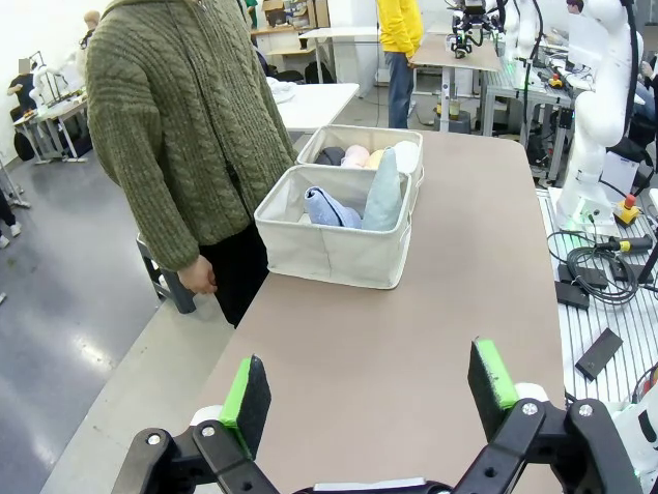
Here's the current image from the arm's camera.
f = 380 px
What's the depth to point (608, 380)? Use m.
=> 0.66 metres.
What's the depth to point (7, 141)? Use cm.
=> 354 centimetres.
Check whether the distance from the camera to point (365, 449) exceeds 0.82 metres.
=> Nope.
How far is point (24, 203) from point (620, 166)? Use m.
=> 4.77 metres.
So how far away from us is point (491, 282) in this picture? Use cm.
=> 75 centimetres.
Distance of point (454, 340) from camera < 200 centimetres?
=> Yep.
